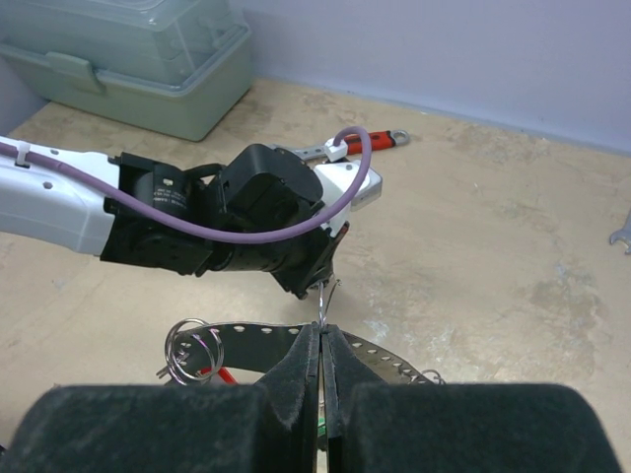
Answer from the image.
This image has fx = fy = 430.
Quick one: depth of the spot at pixel (93, 21) in millimetres? No need to be exact. 621 mm
The spot at pixel (42, 65) from the spot at pixel (51, 237), distance in millimetres? No need to be exact. 584 mm
does the camera sit more than 1000 mm from the spot at pixel (42, 65)
(Y/N) N
Tell me the distance between the camera and the spot at pixel (51, 237). I need it in millimetres. No need to be exact. 301 mm
Give the range difference of the spot at pixel (624, 167) relative to the spot at pixel (275, 180). I need it in millimetres. No need to be exact. 309 mm
How far away does the spot at pixel (70, 269) sit from the point where this was shot in millimetres? No need to be exact. 603 mm
